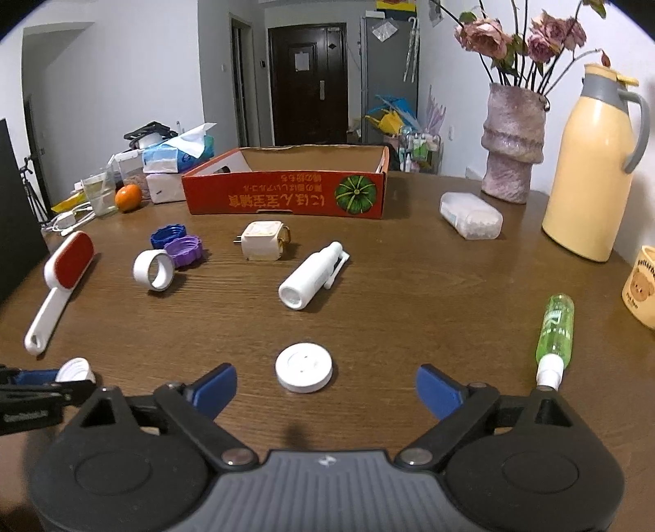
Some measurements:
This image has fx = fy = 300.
> From the camera, how far is the spot at (x=418, y=280) in cm? Digits only.
31.3
> Can you estimate how far the spot at (x=412, y=355) is from the spot at (x=201, y=173) in cm? Digits only.
47.2
> Report the point-to-point distance between the spot at (x=461, y=126) and the spot at (x=196, y=302). Answer in cm. Digits only.
172.8
> Length of the straight line joining the spot at (x=418, y=280) and the spot at (x=282, y=322) in cm? Digits only.
14.9
